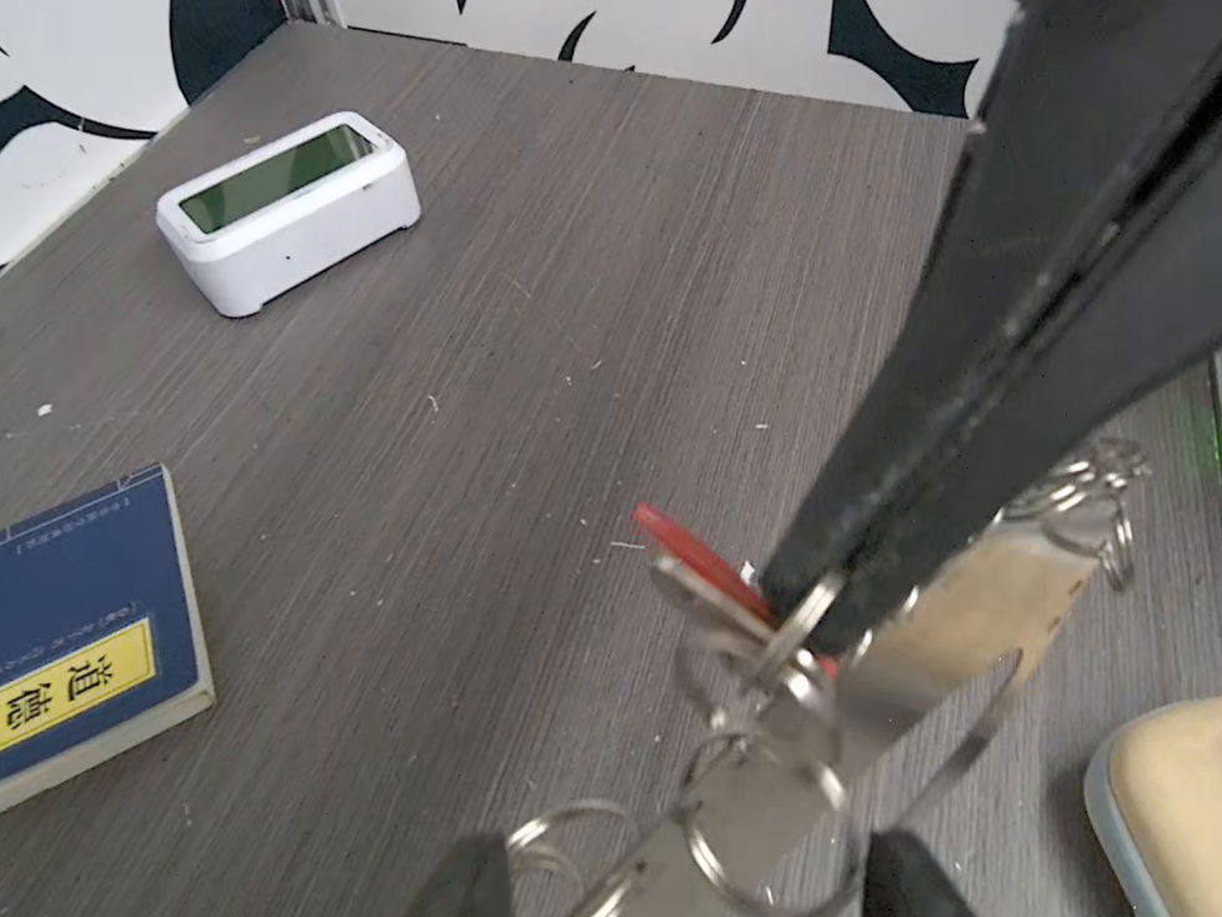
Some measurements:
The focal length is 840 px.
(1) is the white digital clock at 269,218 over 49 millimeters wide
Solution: Yep
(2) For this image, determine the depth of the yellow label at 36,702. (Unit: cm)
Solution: 33.7 centimeters.
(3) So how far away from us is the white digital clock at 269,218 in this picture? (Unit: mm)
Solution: About 472 millimeters.
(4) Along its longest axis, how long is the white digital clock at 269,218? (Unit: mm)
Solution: Around 137 millimeters, longest side.
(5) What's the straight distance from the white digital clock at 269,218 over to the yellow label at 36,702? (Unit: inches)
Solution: roughly 9.9 inches
